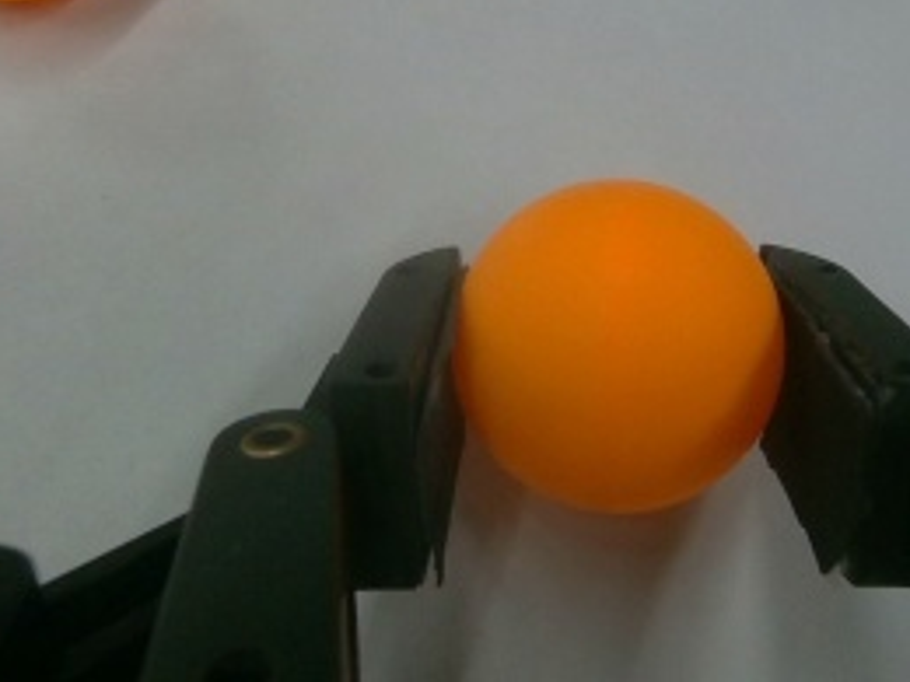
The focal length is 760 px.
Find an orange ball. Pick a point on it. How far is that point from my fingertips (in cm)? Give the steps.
Where the fingertips would meet: pixel (601, 312), depth ≈ 11.4 cm
Orange ball: pixel (621, 320), depth ≈ 7.0 cm
Forward = object depth − fingertip depth = 7.0 − 11.4 = -4.4 cm
Right of the fingertips ≈ -0.2 cm
Down from the fingertips ≈ -0.2 cm
Distance = √(forward² + right² + down²) = √((-4.4)² + (-0.2)² + (-0.2)²) = 4.4 cm
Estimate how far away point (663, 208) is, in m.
0.080
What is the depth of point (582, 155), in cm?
14.3
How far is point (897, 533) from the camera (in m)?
0.070
